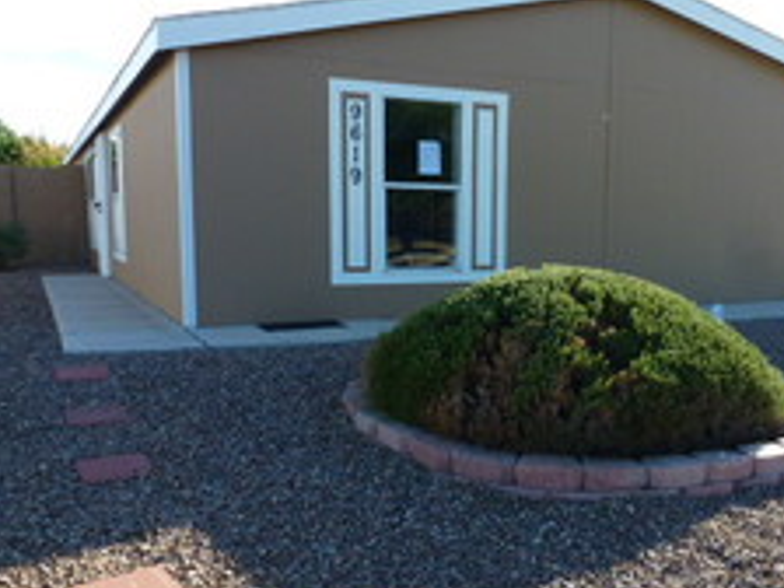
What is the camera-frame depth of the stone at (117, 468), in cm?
407.6
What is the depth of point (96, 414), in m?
4.725
